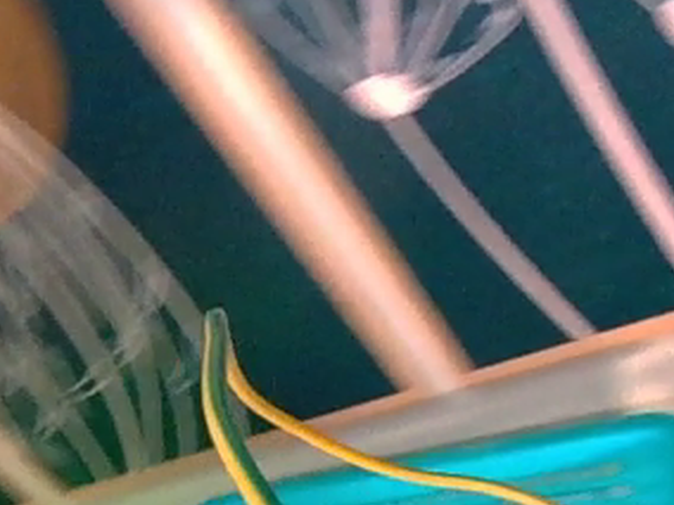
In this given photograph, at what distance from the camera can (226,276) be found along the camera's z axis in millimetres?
537

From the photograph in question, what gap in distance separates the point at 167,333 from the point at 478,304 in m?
0.194

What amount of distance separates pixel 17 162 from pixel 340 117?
0.186m

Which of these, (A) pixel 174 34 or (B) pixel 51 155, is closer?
(A) pixel 174 34

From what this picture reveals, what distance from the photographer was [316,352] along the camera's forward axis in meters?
0.553

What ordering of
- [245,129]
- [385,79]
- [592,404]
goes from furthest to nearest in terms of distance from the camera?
[592,404] → [245,129] → [385,79]

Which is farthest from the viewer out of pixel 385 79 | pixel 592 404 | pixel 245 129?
pixel 592 404

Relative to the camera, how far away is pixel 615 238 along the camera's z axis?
1.484ft

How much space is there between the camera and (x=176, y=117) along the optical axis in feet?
1.595

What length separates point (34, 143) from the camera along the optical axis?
0.521 m

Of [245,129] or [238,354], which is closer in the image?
[245,129]

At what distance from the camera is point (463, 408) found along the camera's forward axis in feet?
1.774

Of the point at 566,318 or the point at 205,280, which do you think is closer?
the point at 566,318

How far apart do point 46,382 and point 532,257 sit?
0.344 m

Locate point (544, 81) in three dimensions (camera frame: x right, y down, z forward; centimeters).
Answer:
(9.2, -7.5, 41.9)

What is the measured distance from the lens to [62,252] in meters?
0.562

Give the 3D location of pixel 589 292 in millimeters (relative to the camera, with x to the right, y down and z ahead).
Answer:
(130, 20, 475)

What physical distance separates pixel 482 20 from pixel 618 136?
7.9 cm

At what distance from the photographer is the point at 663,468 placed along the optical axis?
1.344ft

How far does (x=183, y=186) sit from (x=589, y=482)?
0.259 meters

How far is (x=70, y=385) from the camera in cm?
63.2

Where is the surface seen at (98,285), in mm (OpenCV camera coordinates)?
(-138, 21, 569)

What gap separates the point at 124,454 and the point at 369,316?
0.782 ft
